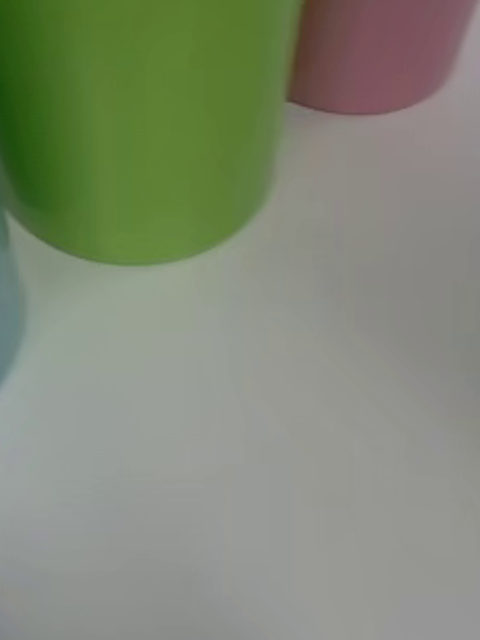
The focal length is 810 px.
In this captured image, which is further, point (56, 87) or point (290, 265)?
point (290, 265)

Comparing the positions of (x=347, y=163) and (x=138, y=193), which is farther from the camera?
(x=347, y=163)

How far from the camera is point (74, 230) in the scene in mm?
392

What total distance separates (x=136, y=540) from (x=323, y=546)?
0.077 meters

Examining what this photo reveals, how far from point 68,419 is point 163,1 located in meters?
0.182

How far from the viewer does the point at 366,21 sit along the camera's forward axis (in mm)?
424

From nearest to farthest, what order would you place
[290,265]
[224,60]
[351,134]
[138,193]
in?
[224,60] → [138,193] → [290,265] → [351,134]

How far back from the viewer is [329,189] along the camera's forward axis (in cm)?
44.5

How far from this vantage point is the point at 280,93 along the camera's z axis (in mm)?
367

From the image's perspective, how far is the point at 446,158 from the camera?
46.1cm

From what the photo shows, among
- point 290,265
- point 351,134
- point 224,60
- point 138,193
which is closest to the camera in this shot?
point 224,60

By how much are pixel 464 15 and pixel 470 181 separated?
0.094 meters

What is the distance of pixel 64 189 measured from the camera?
36.7cm

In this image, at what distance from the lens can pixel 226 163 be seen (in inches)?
14.43

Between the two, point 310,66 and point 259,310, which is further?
point 310,66

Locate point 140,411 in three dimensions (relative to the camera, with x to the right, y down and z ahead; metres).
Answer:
(-0.045, 0.041, 0.365)

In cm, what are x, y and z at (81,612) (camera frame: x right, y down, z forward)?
(-6.2, 11.4, 31.4)

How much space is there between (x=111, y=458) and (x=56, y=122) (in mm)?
143

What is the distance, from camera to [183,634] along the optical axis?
0.309 meters

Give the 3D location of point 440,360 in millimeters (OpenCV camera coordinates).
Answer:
(96, 19, 383)

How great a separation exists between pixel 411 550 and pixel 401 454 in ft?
0.145

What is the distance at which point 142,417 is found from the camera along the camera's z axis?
36.4 centimetres

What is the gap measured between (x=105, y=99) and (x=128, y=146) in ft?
0.086
